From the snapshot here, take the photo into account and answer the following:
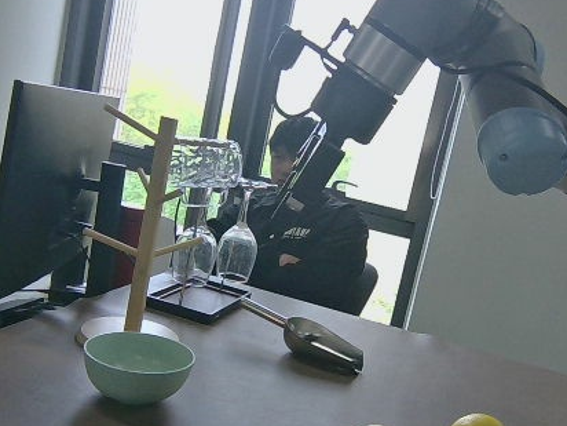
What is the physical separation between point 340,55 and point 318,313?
770 millimetres

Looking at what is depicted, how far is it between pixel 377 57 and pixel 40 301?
906 millimetres

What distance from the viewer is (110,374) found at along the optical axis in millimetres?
737

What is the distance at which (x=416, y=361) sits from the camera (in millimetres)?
1148

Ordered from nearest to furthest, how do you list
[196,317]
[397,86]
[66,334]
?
[397,86]
[66,334]
[196,317]

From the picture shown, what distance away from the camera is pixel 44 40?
291.7 cm

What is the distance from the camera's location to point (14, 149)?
2.984 feet

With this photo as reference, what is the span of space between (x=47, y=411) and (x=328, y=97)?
0.47 metres

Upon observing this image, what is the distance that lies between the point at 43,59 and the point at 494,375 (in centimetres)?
247.9

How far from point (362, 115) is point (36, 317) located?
620 mm

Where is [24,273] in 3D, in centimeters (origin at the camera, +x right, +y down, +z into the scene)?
(-41.0, 9.7, 104.2)

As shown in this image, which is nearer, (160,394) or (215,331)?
(160,394)

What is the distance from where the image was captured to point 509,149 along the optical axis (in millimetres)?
584

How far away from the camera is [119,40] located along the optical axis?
10.345 ft

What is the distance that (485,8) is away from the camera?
25.36 inches

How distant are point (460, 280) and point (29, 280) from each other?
1670 millimetres

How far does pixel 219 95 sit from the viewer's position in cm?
142.8

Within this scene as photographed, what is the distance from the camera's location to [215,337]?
1.07 meters

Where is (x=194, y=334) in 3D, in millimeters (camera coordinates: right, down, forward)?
(-147, 202, 1068)

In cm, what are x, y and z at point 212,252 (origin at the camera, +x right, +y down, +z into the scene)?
(-13.3, 7.5, 121.3)

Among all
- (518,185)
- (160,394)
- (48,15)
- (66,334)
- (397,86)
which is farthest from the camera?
(48,15)

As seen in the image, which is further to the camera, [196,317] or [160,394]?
[196,317]

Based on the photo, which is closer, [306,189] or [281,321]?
[306,189]
